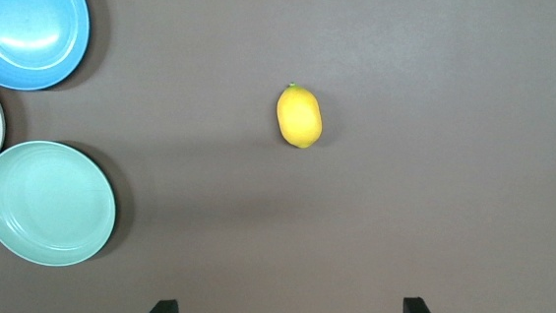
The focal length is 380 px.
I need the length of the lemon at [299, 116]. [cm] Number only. 9.2
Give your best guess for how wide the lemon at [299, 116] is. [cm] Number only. 5.9
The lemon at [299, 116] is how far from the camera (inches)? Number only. 20.2
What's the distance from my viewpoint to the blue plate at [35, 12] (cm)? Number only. 53.1
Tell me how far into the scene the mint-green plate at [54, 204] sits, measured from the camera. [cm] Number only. 58.6
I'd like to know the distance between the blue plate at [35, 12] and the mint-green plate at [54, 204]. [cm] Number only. 28.2
